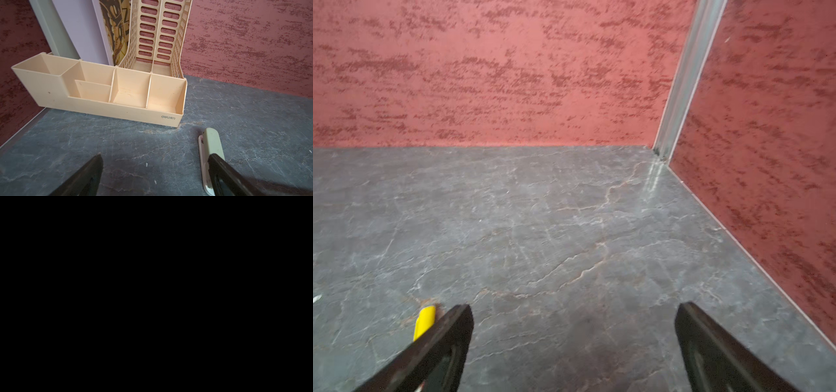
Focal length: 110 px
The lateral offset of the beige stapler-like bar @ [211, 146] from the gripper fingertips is 10.5 centimetres right.
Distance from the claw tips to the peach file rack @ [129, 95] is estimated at 20.6 centimetres.
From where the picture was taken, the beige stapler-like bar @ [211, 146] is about 20.4 centimetres away.
